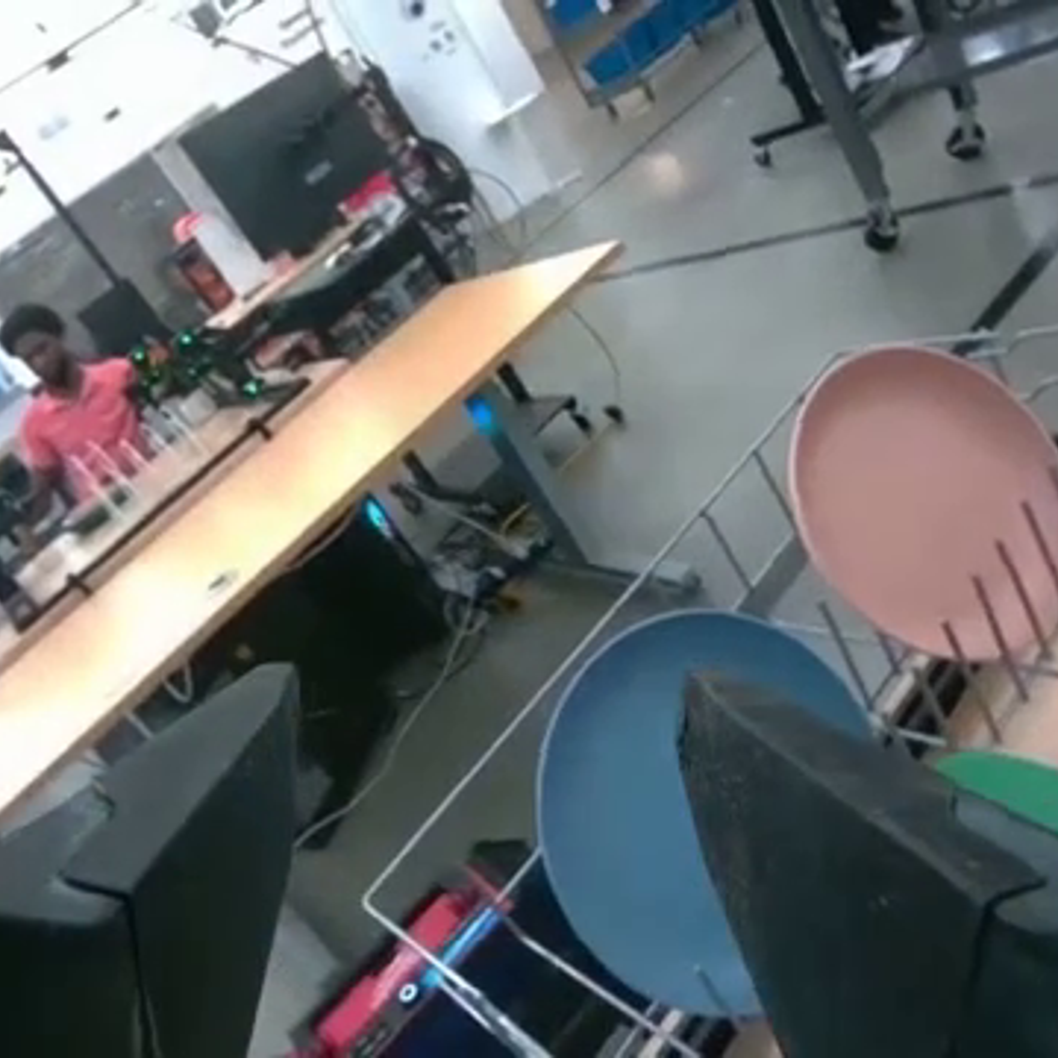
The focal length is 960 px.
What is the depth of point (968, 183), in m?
3.06
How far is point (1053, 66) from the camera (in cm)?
338.7
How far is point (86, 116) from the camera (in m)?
4.14
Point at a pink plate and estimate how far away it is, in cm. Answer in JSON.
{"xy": [921, 456], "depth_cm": 58.1}
